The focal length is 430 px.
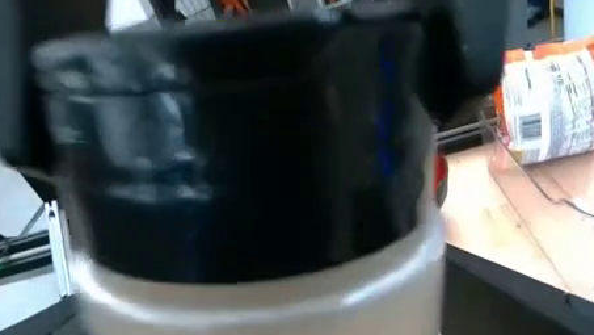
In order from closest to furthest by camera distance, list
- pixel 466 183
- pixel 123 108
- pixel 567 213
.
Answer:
pixel 123 108, pixel 567 213, pixel 466 183

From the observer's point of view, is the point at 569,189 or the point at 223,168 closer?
the point at 223,168

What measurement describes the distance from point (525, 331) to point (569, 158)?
0.51m

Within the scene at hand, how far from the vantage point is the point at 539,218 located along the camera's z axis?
443 mm

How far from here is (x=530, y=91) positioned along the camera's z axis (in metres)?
0.45

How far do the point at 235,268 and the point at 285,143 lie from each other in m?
0.02

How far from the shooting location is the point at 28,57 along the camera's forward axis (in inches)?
1.78

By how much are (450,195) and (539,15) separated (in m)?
2.22

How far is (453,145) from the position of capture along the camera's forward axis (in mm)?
570

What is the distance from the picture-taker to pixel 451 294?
92 millimetres

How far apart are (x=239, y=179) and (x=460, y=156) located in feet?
1.82

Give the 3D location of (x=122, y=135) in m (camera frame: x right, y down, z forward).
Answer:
(-0.019, -0.003, 0.045)

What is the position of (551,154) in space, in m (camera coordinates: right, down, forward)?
(0.275, -0.014, 0.483)

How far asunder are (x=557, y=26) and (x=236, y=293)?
2.36m

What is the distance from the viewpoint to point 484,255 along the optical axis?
426 millimetres

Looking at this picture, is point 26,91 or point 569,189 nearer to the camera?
point 26,91

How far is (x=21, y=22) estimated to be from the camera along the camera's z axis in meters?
0.04

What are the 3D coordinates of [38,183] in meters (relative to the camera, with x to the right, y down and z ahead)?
(-0.356, 0.021, 0.550)

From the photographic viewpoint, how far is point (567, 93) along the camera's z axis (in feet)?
1.48

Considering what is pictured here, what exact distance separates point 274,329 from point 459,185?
504mm

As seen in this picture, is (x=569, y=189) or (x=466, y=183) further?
(x=466, y=183)

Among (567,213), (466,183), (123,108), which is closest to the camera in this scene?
(123,108)

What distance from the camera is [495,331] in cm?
7.9
